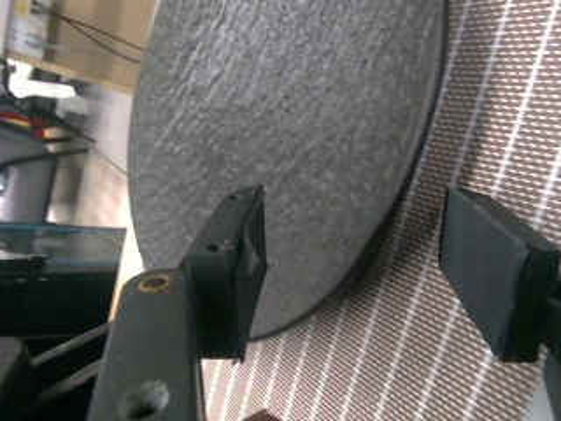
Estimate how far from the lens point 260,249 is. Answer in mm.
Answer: Somewhere near 100 mm.
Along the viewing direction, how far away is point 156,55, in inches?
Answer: Around 9.4 in.
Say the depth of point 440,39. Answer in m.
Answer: About 0.097 m from the camera.
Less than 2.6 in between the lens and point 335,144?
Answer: No.
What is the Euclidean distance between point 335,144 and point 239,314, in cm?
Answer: Somewhere around 7.9 cm.
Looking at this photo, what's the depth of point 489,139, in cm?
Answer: It's roughly 10.5 cm from the lens.
